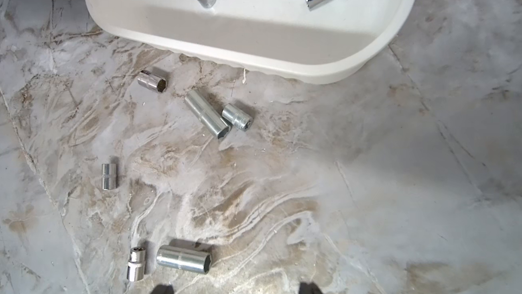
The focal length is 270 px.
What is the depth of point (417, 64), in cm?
19.6
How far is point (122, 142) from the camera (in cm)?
28.5
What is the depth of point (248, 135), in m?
0.24
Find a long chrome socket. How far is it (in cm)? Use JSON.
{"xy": [198, 104], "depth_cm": 24.0}
